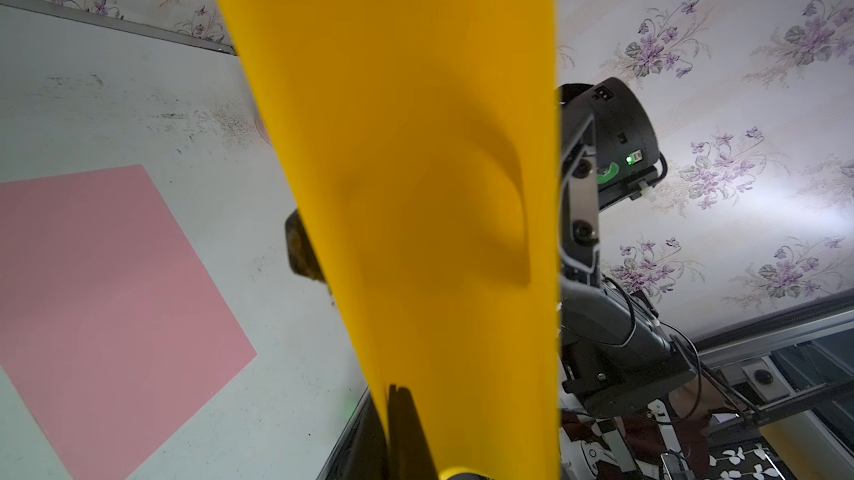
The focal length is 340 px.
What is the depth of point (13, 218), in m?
0.343
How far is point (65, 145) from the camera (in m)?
0.411
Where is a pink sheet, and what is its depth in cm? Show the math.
Position in the image: (66, 257)
Edge pixels: (17, 181), (176, 430)
Size in pixels = sqrt((176 - 17)^2 + (430 - 181)^2) = 295 px
Actual size: about 29.7 cm
Distance from the camera = focal length * actual size / size in pixels = 340 * 29.7 / 295 = 34.2 cm
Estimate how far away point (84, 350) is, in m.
0.340
